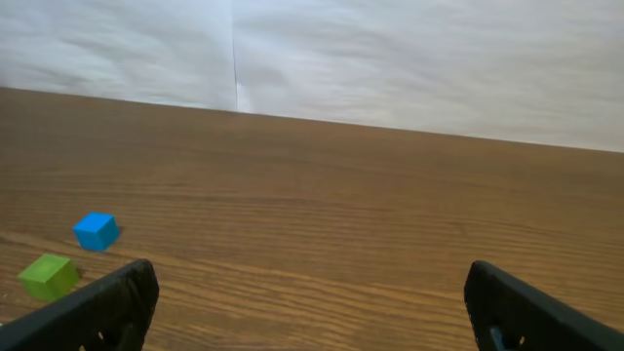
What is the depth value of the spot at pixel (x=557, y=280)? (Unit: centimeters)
Roughly 32.1 centimeters from the viewpoint.
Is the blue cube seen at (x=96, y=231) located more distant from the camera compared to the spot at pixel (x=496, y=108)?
no
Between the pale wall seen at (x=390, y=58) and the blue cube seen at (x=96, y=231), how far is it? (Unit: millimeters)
It comes to 500 millimeters.
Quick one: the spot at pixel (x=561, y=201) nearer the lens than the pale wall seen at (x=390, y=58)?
yes
